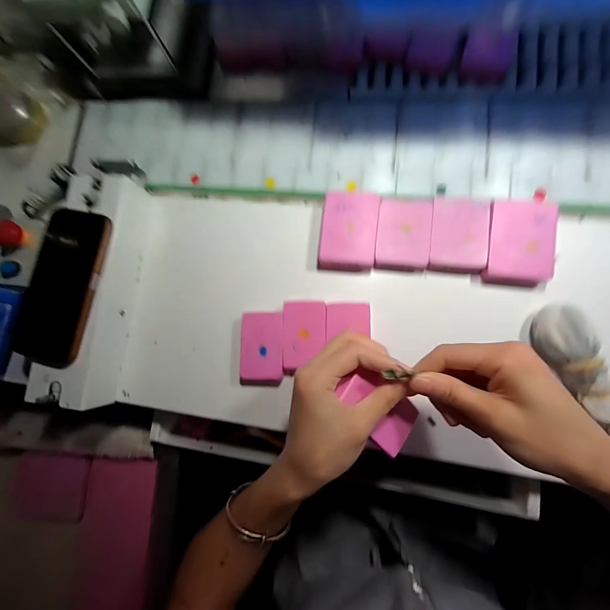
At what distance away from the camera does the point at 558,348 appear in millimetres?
260

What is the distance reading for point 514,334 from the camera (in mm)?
293

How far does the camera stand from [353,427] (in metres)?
0.19

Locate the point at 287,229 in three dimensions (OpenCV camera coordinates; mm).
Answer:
(-20, -89, 341)

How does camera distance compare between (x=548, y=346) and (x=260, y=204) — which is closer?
(x=548, y=346)

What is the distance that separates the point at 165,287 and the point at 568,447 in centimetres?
38.1

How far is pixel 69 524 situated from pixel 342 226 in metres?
0.56

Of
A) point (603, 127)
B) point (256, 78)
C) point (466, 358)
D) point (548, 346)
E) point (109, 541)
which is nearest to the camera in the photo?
point (466, 358)

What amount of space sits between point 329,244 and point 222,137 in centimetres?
19.8

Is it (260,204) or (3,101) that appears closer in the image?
(260,204)

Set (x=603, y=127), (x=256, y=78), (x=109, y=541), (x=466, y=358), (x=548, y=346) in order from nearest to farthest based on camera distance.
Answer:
(x=466, y=358) < (x=548, y=346) < (x=603, y=127) < (x=256, y=78) < (x=109, y=541)

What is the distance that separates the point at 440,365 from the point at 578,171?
27.5 cm

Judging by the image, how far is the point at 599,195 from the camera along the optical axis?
29.3cm

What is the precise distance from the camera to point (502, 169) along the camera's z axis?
0.30 metres

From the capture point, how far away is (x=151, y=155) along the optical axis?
0.36 m

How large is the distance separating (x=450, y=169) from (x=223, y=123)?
27.6 centimetres

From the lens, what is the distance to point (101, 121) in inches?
15.43

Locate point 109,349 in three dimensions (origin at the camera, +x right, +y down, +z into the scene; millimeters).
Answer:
(-219, 50, 326)

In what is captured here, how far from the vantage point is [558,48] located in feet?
1.07

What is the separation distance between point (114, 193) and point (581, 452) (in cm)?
44.0

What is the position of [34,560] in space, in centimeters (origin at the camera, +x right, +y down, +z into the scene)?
(-37.7, 35.5, 40.5)

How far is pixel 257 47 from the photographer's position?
0.35 metres

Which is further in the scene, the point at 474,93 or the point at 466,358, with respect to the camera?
the point at 474,93
